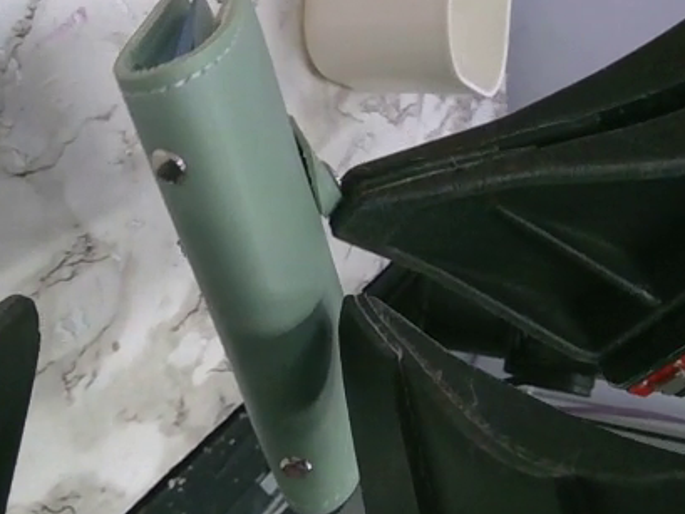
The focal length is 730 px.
So how far away from us is the spot at (344,335) in this picture?
A. 147 millimetres B. 98 millimetres
A
Camera-to-spot at (660,437) range?
A. 1312 millimetres B. 810 millimetres
B
What's the camera's distance to the spot at (509,287)?
A. 1126 millimetres B. 192 millimetres C. 624 millimetres D. 346 millimetres
B
Give me the depth of the spot at (84,298).
A. 256 millimetres B. 939 millimetres C. 490 millimetres
A
